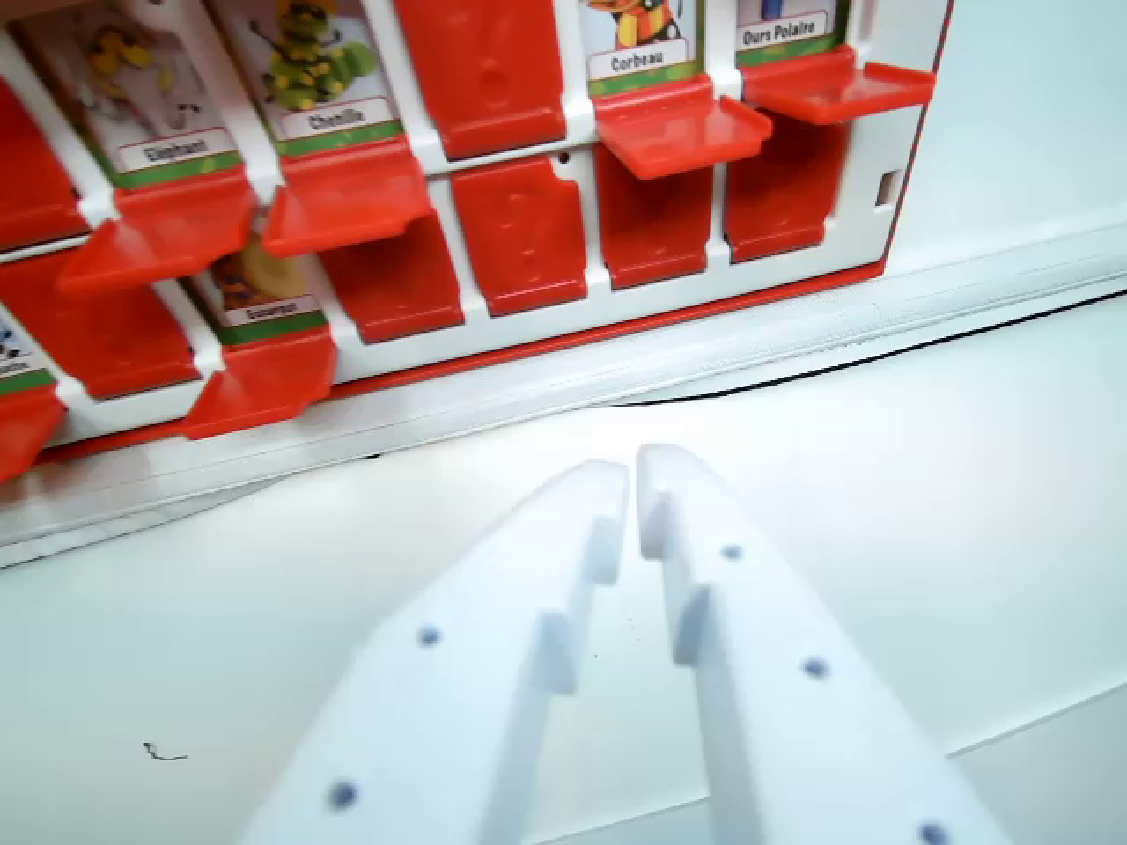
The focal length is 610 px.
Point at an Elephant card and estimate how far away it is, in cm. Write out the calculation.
Pixel: (138, 92)
Edge pixels: (74, 124), (187, 56)
Size in pixels = sqrt((187 - 74)^2 + (124 - 56)^2) = 132 px
Physical size ≈ 2.5 cm
Depth = focal length * physical size / size in pixels = 610 * 2.5 / 132 = 11.6 cm
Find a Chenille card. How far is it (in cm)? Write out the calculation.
Pixel: (317, 67)
Edge pixels: (247, 87), (374, 45)
Size in pixels = sqrt((374 - 247)^2 + (87 - 45)^2) = 134 px
Physical size ≈ 2.5 cm
Depth = focal length * physical size / size in pixels = 610 * 2.5 / 134 = 11.4 cm
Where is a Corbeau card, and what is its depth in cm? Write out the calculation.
Pixel: (641, 50)
Edge pixels: (585, 47), (701, 47)
Size in pixels = 701 - 585 = 116 px
Physical size ≈ 2.5 cm
Depth = focal length * physical size / size in pixels = 610 * 2.5 / 116 = 13.1 cm
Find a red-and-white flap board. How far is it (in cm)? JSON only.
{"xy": [581, 335], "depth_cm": 16.7}
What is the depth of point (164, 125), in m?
0.116
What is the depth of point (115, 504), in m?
0.165
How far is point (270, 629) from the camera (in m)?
0.178
